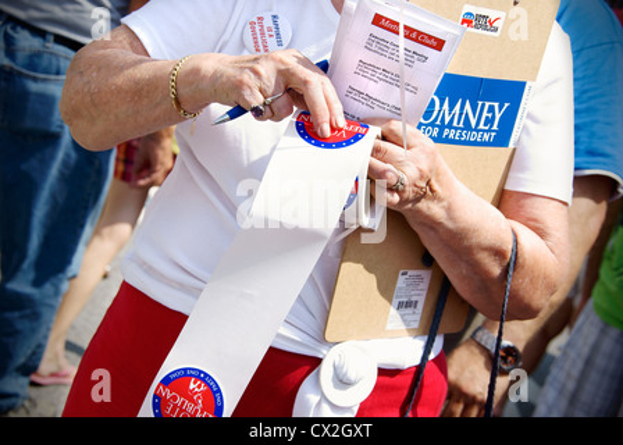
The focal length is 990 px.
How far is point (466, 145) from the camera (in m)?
1.22
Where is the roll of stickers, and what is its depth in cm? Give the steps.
Position in the image: (262, 271)
Opposite edges: (175, 416), (351, 121)
Size in pixels = sqrt((351 - 175)^2 + (416 - 121)^2) = 344 px
Actual size: about 37.5 cm
Depth = focal length * actual size / size in pixels = 990 * 37.5 / 344 = 107.9 cm
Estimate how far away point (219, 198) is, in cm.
119.2
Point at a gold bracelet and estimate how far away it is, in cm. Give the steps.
Position in the image: (175, 91)
Opposite edges: (175, 64), (184, 117)
Size in pixels = sqrt((184 - 175)^2 + (117 - 64)^2) = 54 px
Actual size: about 5.9 cm
Depth = focal length * actual size / size in pixels = 990 * 5.9 / 54 = 108.2 cm
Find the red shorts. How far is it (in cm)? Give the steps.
Position in the image: (264, 394)
Opposite edges: (84, 355), (445, 394)
Size in pixels = sqrt((445 - 84)^2 + (394 - 355)^2) = 363 px
Actual size: about 45.0 cm
Depth = focal length * actual size / size in pixels = 990 * 45.0 / 363 = 122.7 cm
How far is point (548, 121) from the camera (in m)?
1.25
